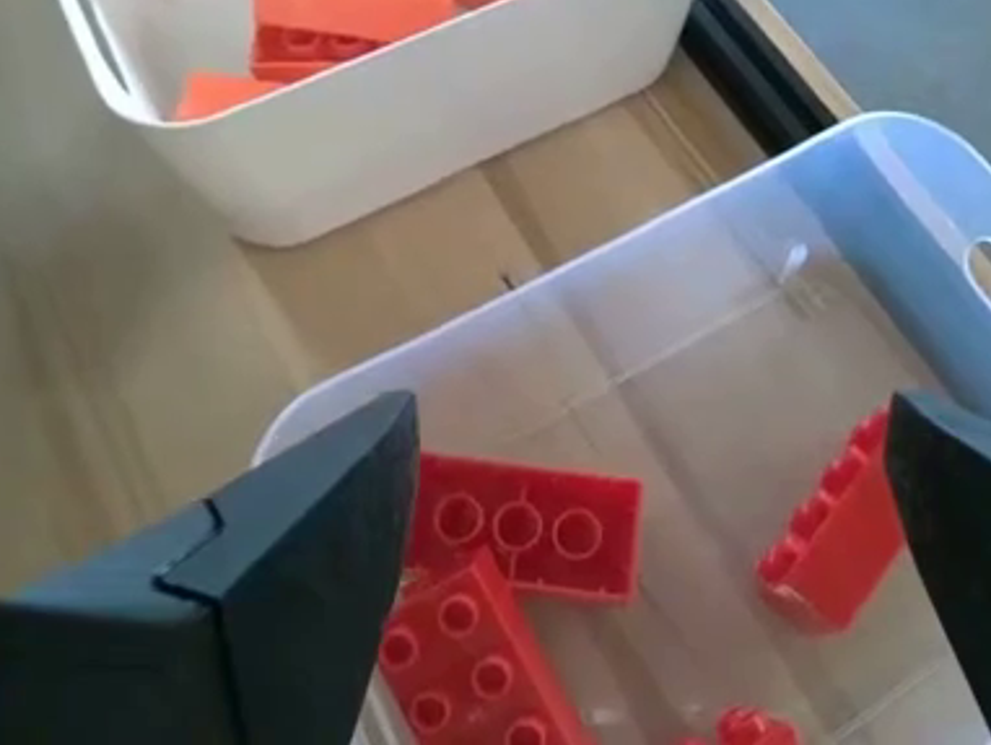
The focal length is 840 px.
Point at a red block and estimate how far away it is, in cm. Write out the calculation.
Pixel: (556, 517)
Edge pixels: (518, 587), (533, 469)
Size in the image = sqrt((533 - 518)^2 + (587 - 469)^2) = 119 px
Actual size: about 3.1 cm
Distance = focal length * actual size / size in the image = 840 * 3.1 / 119 = 21.9 cm
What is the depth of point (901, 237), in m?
0.270
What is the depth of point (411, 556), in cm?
22.0
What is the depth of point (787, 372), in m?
0.275
